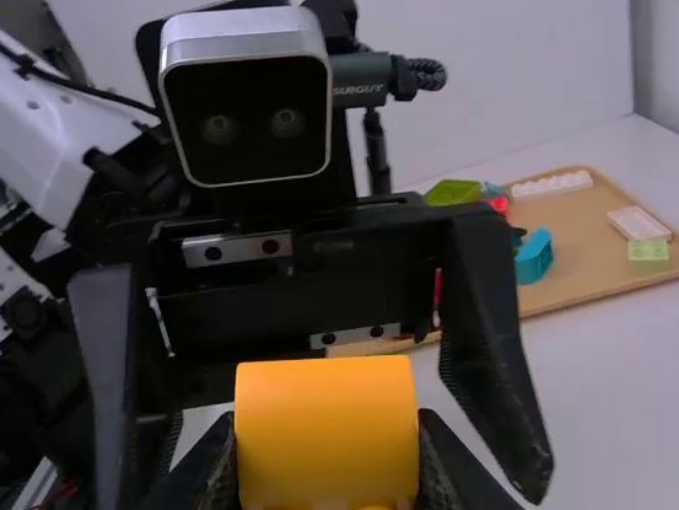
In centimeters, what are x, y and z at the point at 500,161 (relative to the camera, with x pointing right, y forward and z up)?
(25.9, 78.3, 15.0)

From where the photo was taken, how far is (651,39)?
703 millimetres

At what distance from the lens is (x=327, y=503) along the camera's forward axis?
0.274 ft

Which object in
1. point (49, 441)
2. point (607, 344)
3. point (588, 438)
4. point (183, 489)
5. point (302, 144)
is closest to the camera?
point (183, 489)

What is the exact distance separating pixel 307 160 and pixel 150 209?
14.1 centimetres

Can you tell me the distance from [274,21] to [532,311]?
417mm

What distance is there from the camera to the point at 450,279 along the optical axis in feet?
0.51

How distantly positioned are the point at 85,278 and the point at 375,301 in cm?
9.3

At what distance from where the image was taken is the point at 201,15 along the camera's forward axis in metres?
0.11

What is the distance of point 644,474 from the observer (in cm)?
31.4

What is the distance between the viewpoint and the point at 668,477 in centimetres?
30.8

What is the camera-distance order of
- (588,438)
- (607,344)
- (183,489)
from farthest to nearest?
(607,344) → (588,438) → (183,489)

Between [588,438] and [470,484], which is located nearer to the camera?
[470,484]

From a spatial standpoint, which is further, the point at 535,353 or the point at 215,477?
the point at 535,353

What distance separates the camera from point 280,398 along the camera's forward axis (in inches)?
3.29

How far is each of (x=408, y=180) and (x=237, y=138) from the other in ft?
2.38

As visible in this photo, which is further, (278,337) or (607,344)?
(607,344)

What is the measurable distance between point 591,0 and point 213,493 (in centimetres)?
82.8

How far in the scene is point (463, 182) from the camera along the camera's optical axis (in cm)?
64.2

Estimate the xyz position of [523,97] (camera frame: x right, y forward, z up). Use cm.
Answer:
(28.6, 75.4, 24.4)

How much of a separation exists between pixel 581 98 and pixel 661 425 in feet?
1.88

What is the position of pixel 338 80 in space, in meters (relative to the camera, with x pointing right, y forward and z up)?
(0.000, 0.128, 0.046)

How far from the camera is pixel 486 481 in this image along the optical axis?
0.213ft
